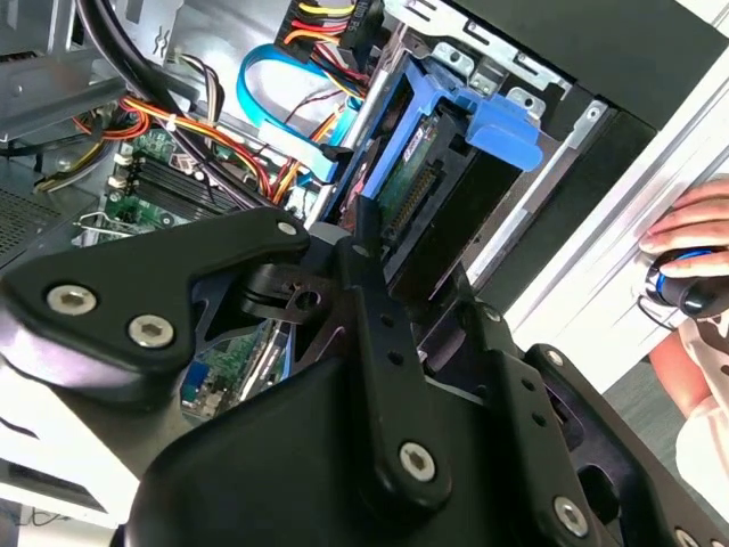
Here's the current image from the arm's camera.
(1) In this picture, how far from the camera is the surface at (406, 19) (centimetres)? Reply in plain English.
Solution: Somewhere near 16.1 cm.
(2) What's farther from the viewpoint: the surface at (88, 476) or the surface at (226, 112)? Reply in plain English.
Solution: The surface at (226, 112), by depth.
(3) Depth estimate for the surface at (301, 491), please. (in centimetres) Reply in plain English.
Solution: Somewhere near 6.0 cm.
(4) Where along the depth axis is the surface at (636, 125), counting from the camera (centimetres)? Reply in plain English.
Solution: 17.2 cm, roughly.
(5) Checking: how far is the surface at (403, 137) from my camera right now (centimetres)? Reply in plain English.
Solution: The depth is 14.4 cm.
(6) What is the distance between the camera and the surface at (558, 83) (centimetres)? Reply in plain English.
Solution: It's roughly 17.0 cm from the lens.
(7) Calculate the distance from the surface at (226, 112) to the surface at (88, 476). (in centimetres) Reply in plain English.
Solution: Estimated: 32.4 cm.
